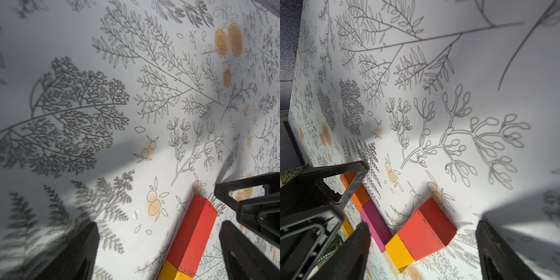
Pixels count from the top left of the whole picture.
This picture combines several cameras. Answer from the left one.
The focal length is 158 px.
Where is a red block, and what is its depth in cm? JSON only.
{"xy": [193, 232], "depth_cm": 14.1}
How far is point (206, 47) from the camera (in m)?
0.169
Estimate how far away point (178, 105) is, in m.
0.144
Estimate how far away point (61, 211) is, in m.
0.087
